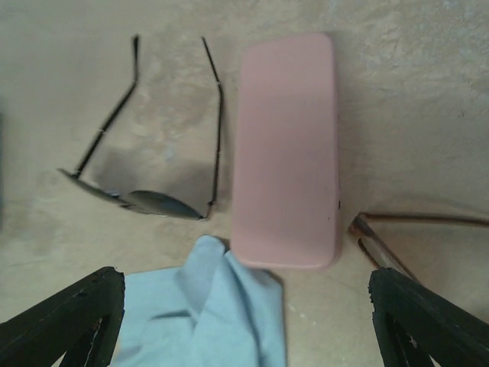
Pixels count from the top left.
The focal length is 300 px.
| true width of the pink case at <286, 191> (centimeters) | 6.8 |
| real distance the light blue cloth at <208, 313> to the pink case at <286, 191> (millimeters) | 103 |
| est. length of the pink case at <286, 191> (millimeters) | 160 |
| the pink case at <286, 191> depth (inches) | 7.7 |
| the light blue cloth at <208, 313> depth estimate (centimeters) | 21.2 |
